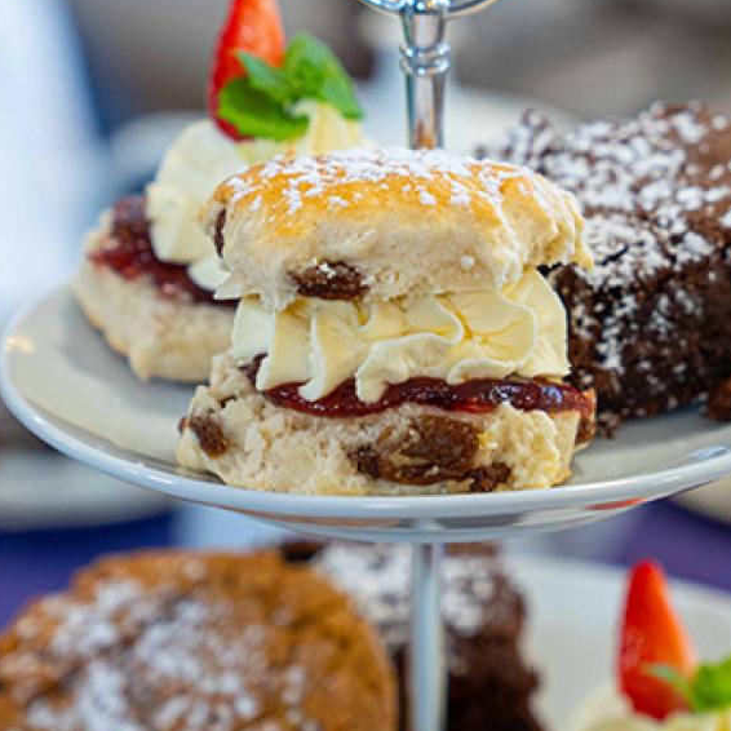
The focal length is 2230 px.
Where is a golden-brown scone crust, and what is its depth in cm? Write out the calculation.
Location: (388, 224)
Opposite edges: (204, 224), (581, 221)
Size in pixels = √((581 − 204)² + (224 − 221)²) = 377 px
Actual size ≈ 6.3 cm
Distance = focal length × actual size / size in pixels = 2230 × 6.3 / 377 = 37.3 cm
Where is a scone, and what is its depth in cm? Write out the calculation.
Location: (163, 229)
Opposite edges: (124, 353), (298, 35)
Size in pixels = √((298 − 124)² + (353 − 35)²) = 362 px
Actual size ≈ 7.3 cm
Distance = focal length × actual size / size in pixels = 2230 × 7.3 / 362 = 45.0 cm
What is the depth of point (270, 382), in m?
0.387
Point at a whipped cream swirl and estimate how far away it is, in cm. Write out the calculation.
Location: (406, 337)
Opposite edges: (233, 348), (566, 329)
Size in pixels = √((566 − 233)² + (348 − 329)²) = 334 px
Actual size ≈ 5.8 cm
Distance = focal length × actual size / size in pixels = 2230 × 5.8 / 334 = 38.7 cm
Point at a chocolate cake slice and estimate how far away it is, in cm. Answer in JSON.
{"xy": [685, 261], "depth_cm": 43.6}
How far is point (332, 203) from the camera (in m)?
0.374
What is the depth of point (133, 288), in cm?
45.1
